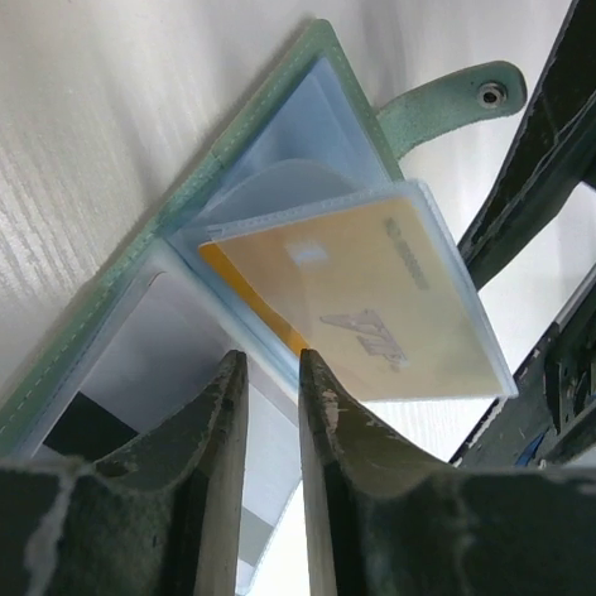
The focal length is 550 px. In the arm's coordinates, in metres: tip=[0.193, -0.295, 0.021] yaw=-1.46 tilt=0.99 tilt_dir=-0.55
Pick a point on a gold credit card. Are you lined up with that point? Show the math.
Gold credit card: at (339, 274)
Going straight down, the gripper lands at: (234, 352)
Error right in the image ≈ 0.000 m
Error up in the image ≈ 0.026 m
Image right, in the arm's axes = (cos(yaw), sin(yaw)) = (cos(-1.46), sin(-1.46)) = (0.111, -0.994)
Image up, in the arm's axes = (-sin(yaw), cos(yaw)) = (0.994, 0.111)
Move = error right × image right + error up × image up = 0.000 × (0.111, -0.994) + 0.026 × (0.994, 0.111) = (0.026, 0.003) m
Target = tip + move = (0.193, -0.295) + (0.026, 0.003) = (0.219, -0.292) m
Distance to move = √(0.026² + 0.003²) = 0.026 m
Lined up (within 0.02 m)? 0.026 ≥ 0.02, so no
